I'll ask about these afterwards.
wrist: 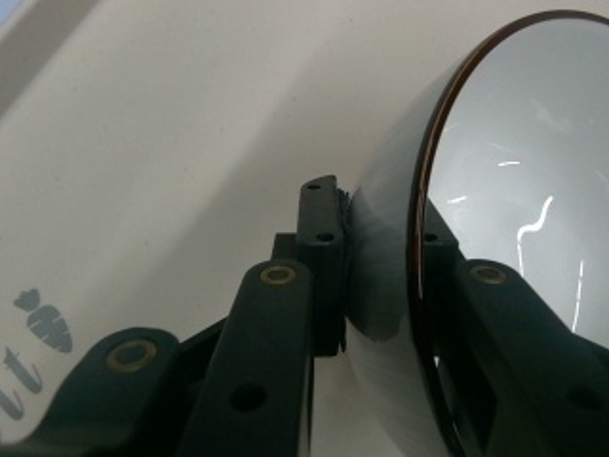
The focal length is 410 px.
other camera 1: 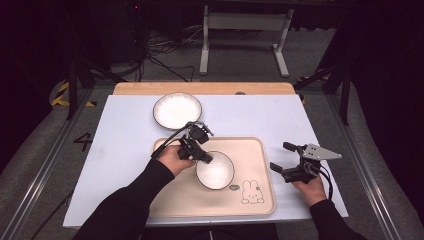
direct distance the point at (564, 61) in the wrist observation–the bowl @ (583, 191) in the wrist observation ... 3.8 centimetres
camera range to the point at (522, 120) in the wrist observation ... 10.1 centimetres
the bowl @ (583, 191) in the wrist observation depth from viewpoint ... 10.9 centimetres
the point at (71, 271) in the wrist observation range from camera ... 12.2 centimetres
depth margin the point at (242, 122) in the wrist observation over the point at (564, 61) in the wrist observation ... 4.6 centimetres
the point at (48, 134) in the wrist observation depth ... 12.3 centimetres
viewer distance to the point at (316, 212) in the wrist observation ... 9.1 centimetres
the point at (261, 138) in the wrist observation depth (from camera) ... 13.6 centimetres
